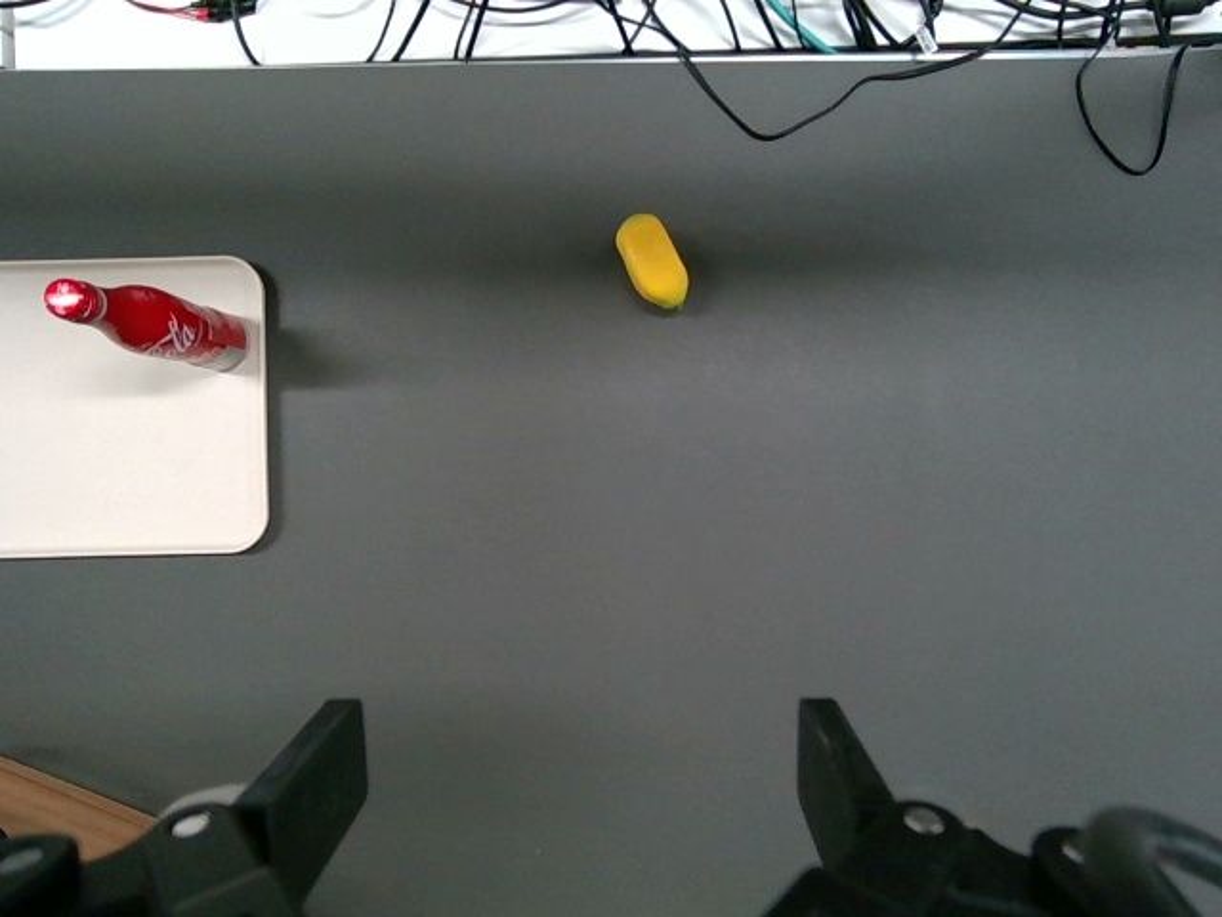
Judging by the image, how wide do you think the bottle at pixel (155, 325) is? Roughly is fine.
approx. 5 centimeters
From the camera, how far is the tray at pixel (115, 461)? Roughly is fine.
approx. 66 centimeters
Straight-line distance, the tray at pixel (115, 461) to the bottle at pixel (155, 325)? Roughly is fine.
approx. 19 centimeters
